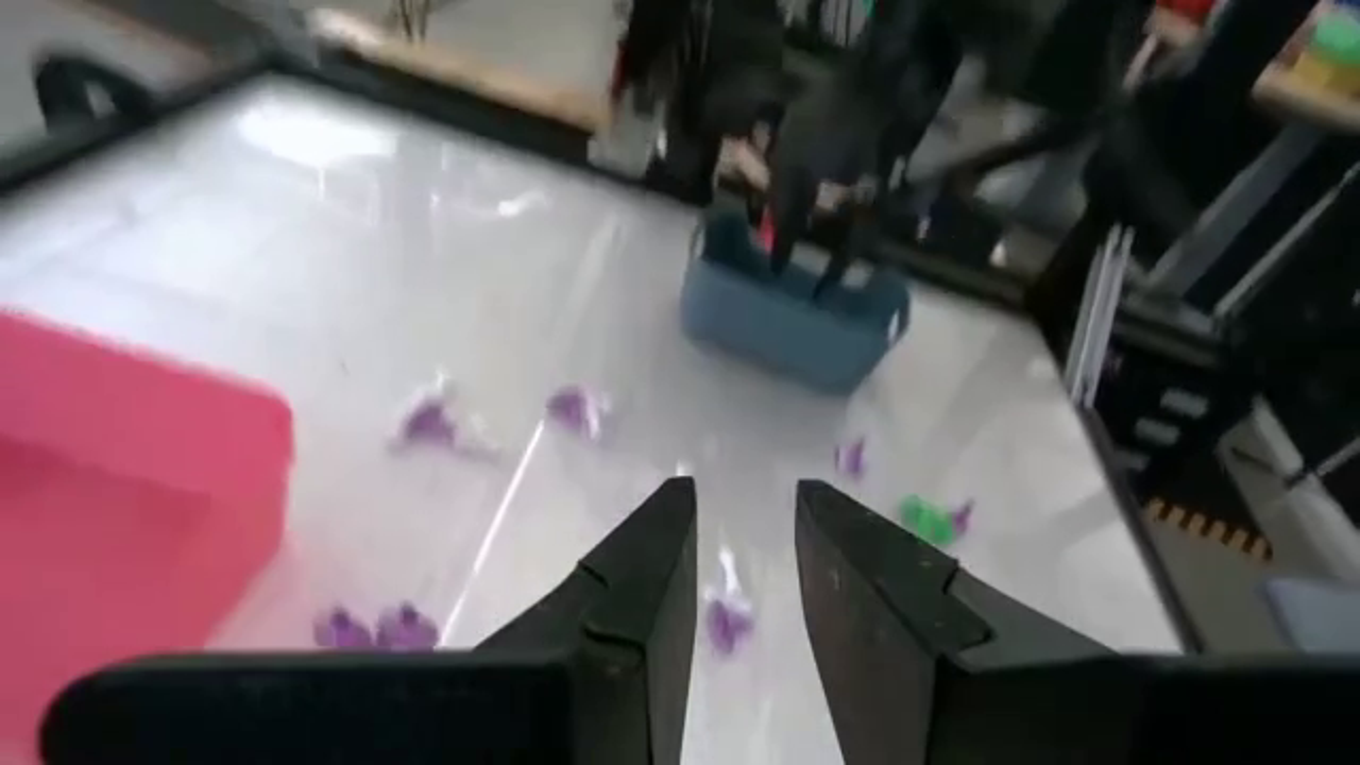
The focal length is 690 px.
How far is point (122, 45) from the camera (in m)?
2.20
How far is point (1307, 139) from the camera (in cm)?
184.1
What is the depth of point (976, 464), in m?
0.46
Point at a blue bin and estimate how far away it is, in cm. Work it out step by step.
Pixel: (819, 341)
Edges: (689, 264), (891, 344)
Apparent size = √((891 − 689)² + (344 − 264)²) = 217 px
Physical size ≈ 13.7 cm
Distance = focal length × physical size ÷ apparent size = 690 × 13.7 ÷ 217 = 43.6 cm
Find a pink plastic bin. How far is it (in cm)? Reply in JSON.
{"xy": [143, 443], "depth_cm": 28.3}
